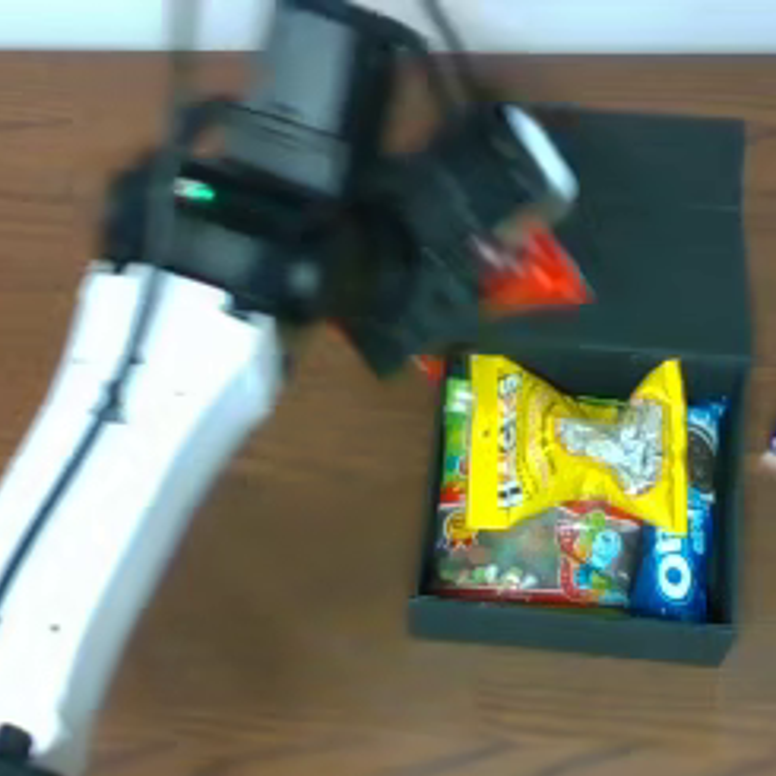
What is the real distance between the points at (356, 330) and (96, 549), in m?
0.267
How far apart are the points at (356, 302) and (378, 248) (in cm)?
2.6
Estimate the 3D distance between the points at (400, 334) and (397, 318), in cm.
0.8
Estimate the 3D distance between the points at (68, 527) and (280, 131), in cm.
19.4
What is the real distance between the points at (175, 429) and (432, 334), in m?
0.224
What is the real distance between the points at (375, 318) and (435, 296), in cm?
3.3
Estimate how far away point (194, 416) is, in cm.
49.4
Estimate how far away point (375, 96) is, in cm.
58.3
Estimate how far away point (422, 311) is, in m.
0.688
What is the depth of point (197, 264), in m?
0.512
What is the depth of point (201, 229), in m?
0.518
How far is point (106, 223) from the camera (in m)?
0.540
